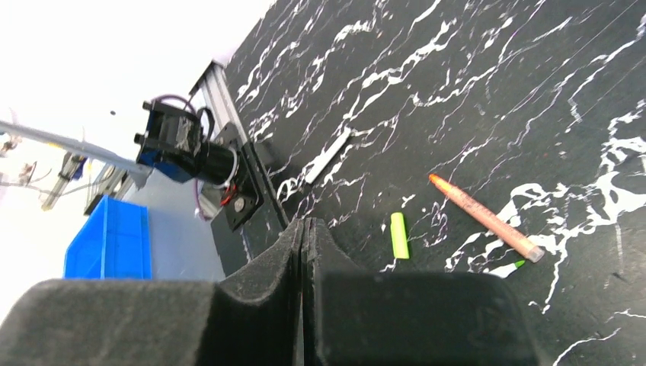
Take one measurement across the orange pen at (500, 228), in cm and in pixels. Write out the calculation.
Real size: about 10.6 cm
Endpoints: (429, 174), (540, 258)
Apparent size = sqrt((540 - 429)^2 + (258 - 174)^2) = 139 px
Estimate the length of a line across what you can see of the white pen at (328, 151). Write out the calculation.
Real size: about 8.0 cm
Endpoints: (305, 180), (349, 128)
Apparent size = sqrt((349 - 305)^2 + (180 - 128)^2) = 68 px
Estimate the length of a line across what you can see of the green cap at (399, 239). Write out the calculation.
Real size: about 4.0 cm
Endpoints: (396, 213), (401, 257)
Apparent size = sqrt((401 - 396)^2 + (257 - 213)^2) = 44 px
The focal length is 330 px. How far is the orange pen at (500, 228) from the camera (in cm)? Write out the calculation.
Depth = focal length * real size / apparent size = 330 * 10.6 / 139 = 25.2 cm
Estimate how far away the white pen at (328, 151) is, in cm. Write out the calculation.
Depth = focal length * real size / apparent size = 330 * 8.0 / 68 = 38.8 cm
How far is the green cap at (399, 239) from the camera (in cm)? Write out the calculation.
Depth = focal length * real size / apparent size = 330 * 4.0 / 44 = 30.0 cm
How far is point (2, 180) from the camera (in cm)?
99.7
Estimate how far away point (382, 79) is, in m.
0.375
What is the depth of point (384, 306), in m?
0.032
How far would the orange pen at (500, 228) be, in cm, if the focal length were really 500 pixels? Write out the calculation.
Depth = focal length * real size / apparent size = 500 * 10.6 / 139 = 38.1 cm
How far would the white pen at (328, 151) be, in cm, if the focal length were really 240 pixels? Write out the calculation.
Depth = focal length * real size / apparent size = 240 * 8.0 / 68 = 28.2 cm
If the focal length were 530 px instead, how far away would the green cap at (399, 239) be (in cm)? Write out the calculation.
Depth = focal length * real size / apparent size = 530 * 4.0 / 44 = 48.2 cm
